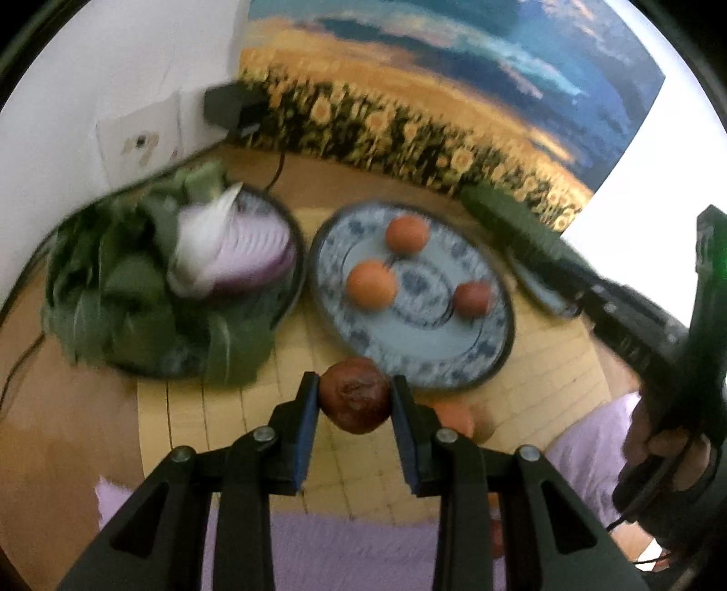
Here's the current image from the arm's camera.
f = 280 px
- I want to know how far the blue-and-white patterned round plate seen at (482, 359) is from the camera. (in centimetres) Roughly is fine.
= 19
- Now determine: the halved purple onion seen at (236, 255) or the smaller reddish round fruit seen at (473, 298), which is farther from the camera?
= smaller reddish round fruit
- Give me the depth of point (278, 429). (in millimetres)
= 79
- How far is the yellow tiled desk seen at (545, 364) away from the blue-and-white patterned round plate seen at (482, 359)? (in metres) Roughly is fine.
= 0.10
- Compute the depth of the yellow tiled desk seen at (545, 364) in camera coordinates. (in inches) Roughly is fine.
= 9
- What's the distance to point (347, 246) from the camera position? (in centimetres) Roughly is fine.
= 22
